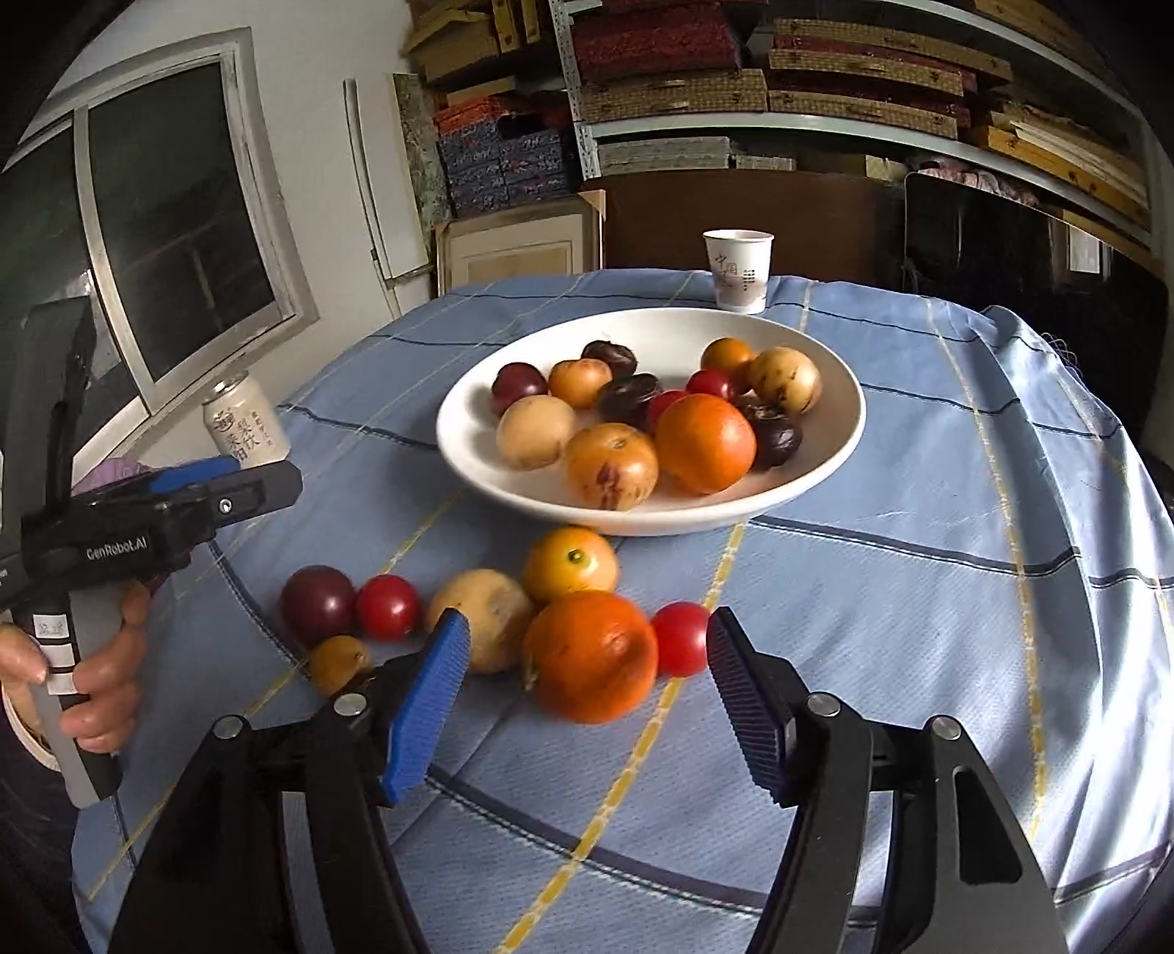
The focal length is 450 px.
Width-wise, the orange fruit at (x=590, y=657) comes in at 4 cm.
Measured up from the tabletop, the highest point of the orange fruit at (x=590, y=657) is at 4 cm.
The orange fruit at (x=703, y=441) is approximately 5 cm in width.
